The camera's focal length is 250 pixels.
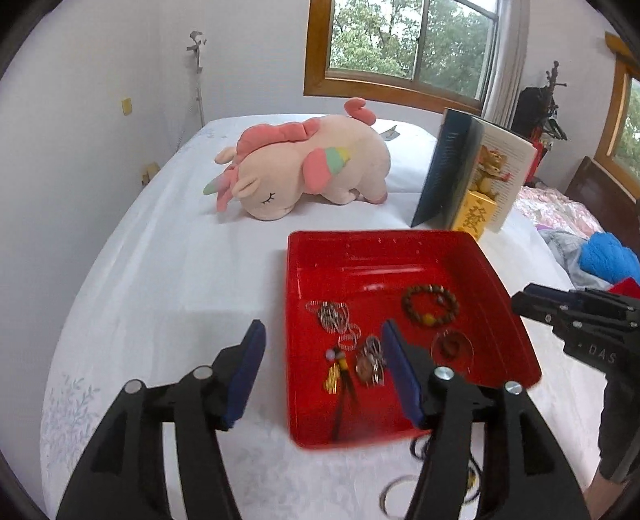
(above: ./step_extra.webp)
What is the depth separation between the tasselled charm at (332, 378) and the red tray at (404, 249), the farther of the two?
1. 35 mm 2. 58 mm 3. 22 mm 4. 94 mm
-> 4
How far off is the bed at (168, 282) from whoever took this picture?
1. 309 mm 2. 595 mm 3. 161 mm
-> 1
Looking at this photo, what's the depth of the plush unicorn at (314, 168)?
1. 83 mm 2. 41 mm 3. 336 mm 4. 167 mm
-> 3
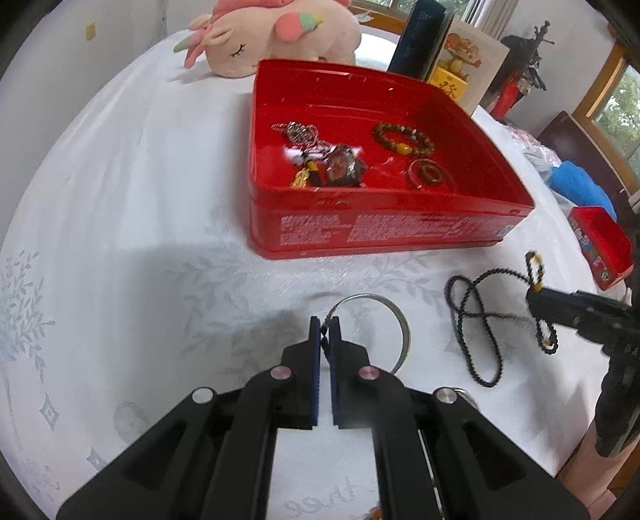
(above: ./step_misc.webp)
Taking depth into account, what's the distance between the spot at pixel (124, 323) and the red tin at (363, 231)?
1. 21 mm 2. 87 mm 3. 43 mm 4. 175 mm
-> 4
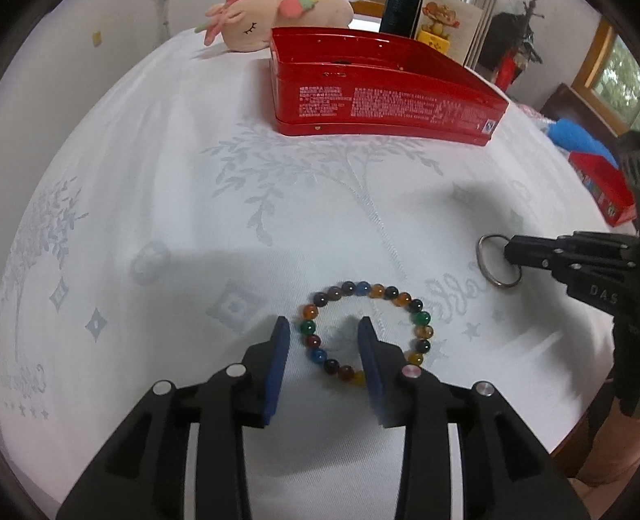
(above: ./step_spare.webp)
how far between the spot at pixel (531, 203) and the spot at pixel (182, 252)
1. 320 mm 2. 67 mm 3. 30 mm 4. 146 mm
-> 1
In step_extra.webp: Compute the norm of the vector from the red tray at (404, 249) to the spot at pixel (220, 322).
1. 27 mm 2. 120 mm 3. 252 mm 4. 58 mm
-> 3
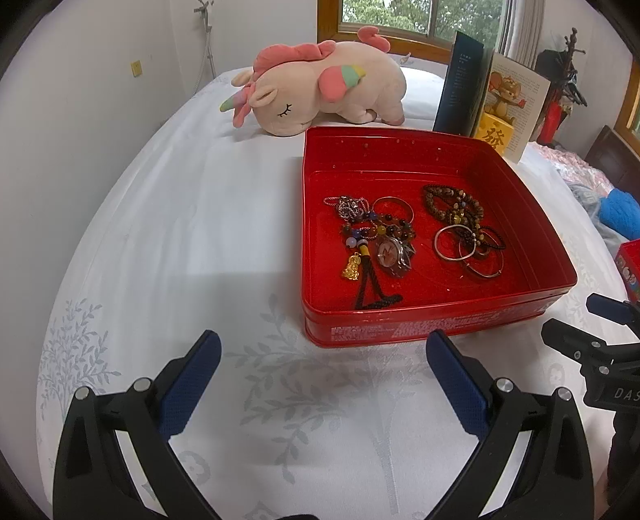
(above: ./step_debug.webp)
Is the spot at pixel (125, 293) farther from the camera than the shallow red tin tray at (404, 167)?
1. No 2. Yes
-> 1
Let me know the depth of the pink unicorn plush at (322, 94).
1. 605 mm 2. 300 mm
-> 2
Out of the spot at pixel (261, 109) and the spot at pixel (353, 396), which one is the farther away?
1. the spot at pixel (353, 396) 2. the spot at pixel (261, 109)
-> 2
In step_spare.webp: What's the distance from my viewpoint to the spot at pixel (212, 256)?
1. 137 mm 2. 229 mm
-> 1
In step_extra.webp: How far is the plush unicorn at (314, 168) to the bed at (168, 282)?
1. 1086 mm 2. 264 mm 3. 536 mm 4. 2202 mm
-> 2
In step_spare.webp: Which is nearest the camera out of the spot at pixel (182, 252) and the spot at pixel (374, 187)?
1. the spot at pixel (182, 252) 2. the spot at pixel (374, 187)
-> 1
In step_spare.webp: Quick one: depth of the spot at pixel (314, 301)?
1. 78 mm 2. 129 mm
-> 2
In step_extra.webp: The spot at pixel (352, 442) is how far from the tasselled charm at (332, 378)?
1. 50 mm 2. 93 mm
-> 2
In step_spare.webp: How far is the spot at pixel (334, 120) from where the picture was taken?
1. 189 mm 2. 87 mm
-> 1
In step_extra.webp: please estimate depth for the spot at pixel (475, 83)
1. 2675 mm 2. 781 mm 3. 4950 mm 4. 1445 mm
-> 4
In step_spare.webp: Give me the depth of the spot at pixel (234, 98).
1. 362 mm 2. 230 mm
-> 2
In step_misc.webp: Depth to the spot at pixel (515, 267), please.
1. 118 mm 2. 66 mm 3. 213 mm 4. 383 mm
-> 3
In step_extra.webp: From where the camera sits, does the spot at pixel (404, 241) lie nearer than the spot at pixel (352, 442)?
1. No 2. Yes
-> 1
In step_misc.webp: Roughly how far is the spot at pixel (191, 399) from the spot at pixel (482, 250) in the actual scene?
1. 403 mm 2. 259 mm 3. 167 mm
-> 2
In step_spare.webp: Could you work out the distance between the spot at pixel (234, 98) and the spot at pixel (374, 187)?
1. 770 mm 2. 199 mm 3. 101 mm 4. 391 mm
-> 2
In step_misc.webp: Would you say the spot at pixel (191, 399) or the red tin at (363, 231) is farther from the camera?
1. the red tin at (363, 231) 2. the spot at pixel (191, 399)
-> 1
